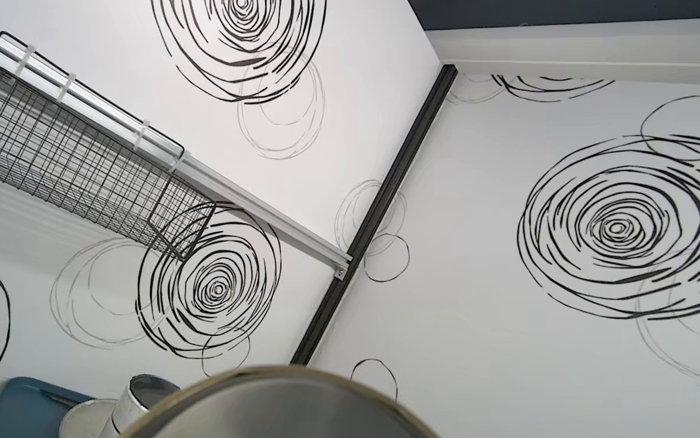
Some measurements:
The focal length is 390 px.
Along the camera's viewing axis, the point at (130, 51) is 0.528 m out.
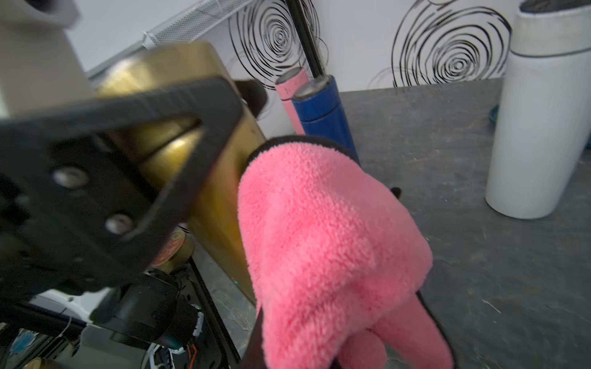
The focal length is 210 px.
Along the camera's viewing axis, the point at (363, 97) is 0.668 m out.
